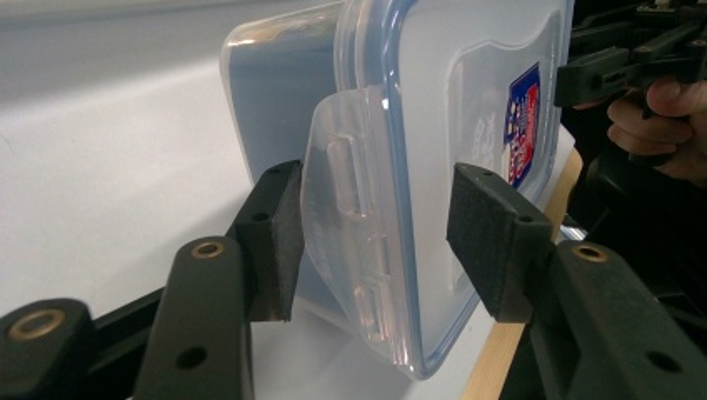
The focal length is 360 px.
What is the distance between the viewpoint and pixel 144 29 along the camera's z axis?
20.1 cm

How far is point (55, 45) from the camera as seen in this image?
0.555 feet

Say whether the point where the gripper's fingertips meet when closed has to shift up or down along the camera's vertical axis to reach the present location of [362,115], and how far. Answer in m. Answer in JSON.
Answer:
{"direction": "up", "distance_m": 0.024}

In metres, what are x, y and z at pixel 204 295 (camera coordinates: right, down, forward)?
(-0.026, 0.017, 0.063)

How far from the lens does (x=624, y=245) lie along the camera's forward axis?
0.392 meters

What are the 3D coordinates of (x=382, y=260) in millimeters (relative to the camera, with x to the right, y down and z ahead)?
(9, 19, 112)

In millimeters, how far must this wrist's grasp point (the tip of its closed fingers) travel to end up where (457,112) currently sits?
55

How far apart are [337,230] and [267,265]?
0.126 ft

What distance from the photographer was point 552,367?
6.9cm

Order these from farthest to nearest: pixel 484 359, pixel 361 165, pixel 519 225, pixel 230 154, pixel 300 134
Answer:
pixel 484 359 → pixel 230 154 → pixel 300 134 → pixel 361 165 → pixel 519 225

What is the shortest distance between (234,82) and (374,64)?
0.062 m

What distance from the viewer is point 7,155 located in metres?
0.136

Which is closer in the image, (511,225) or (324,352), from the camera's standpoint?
(511,225)

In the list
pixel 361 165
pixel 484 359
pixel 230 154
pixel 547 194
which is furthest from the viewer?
pixel 547 194

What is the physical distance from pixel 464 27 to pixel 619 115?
0.646ft

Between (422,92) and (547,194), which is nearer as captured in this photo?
(422,92)

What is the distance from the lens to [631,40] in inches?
9.26

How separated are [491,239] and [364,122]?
44 millimetres

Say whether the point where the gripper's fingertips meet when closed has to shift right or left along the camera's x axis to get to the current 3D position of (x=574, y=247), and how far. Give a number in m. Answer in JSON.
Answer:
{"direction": "right", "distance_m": 0.036}

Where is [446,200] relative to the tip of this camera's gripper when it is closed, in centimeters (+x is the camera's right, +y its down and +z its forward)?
(2.7, -0.2, 3.1)

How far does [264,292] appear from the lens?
85 mm

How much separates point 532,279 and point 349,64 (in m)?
0.068

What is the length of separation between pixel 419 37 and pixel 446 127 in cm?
4.1

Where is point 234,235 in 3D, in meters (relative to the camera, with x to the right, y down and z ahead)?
(-0.027, 0.008, 0.082)

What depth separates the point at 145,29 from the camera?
0.660 feet

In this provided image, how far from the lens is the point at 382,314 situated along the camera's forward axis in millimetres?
125
